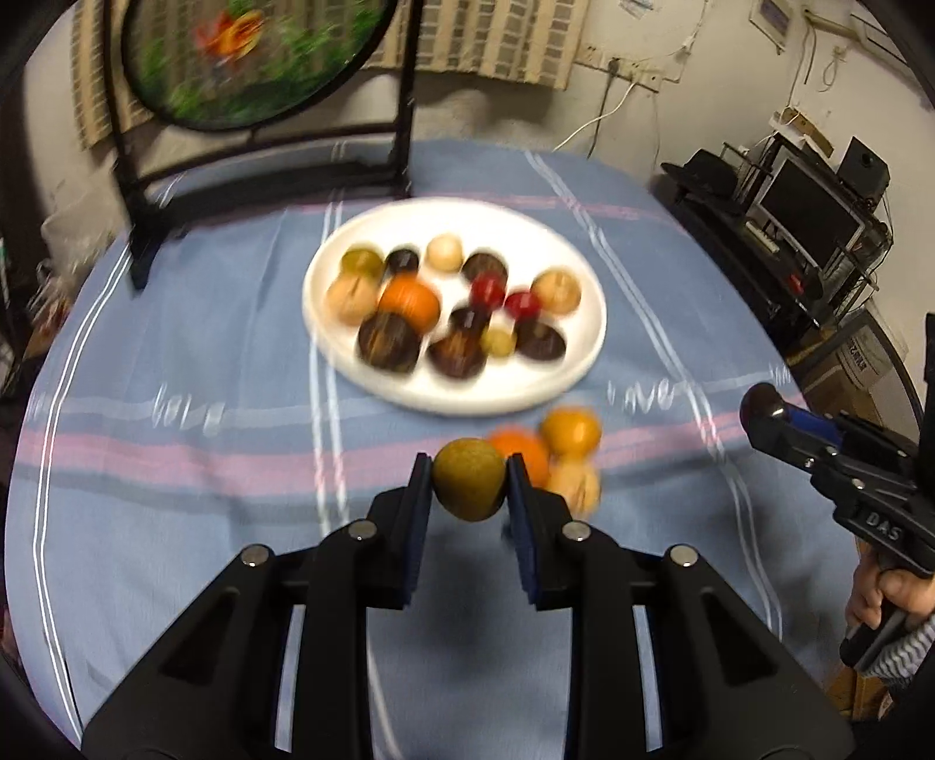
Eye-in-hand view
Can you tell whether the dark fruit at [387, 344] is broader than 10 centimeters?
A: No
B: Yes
A
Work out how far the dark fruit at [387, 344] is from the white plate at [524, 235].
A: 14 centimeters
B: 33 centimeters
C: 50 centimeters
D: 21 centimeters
D
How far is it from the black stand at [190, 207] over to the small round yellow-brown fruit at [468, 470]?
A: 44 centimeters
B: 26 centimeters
A
